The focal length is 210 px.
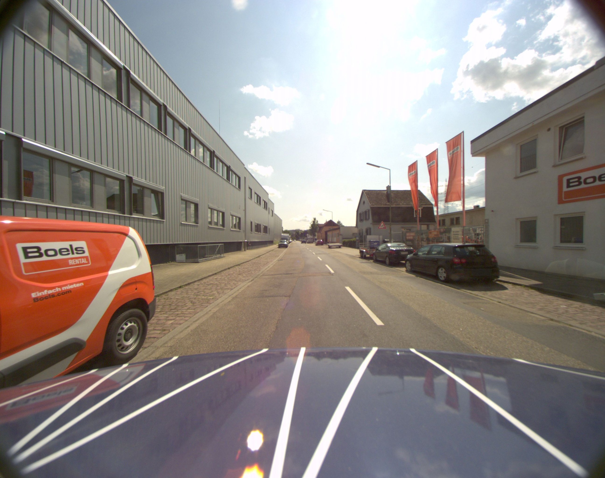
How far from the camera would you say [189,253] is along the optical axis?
515 inches

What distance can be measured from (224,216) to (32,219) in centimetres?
1446

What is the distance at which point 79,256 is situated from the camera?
2338 mm

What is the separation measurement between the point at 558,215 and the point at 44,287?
12.4m

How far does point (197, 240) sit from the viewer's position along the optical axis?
15464 mm

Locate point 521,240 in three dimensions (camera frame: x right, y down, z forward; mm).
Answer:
(8895, -34, 8690)

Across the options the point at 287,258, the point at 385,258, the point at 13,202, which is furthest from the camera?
the point at 287,258

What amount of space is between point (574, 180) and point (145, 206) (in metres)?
17.1

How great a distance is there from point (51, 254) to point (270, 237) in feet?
162

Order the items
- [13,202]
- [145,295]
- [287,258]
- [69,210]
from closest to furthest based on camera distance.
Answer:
[145,295] → [13,202] → [69,210] → [287,258]

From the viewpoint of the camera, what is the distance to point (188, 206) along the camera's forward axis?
47.8ft

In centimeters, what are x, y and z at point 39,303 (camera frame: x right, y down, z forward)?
(-239, 56, 192)

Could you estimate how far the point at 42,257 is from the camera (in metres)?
2.00

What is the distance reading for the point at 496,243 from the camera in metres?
9.73

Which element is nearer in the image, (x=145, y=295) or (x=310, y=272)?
(x=145, y=295)

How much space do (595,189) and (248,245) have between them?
2871 centimetres

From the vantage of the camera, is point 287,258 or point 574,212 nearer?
point 574,212

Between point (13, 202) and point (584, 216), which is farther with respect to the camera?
point (584, 216)

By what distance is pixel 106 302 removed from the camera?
99.3 inches

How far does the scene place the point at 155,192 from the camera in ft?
37.3

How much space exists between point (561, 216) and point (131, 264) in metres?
12.1

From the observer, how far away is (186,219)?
47.2 feet

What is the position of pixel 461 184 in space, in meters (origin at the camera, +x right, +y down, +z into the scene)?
(9.58, -3.42, 12.89)
